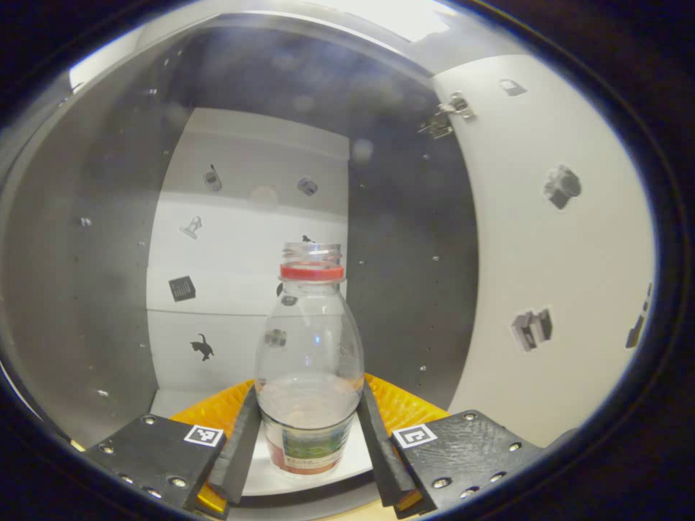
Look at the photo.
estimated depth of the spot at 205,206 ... 32.8cm.
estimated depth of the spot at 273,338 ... 9.7cm.
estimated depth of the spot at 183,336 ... 28.9cm.
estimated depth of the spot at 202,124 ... 32.0cm.
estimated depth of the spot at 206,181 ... 33.1cm.
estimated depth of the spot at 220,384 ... 31.1cm.
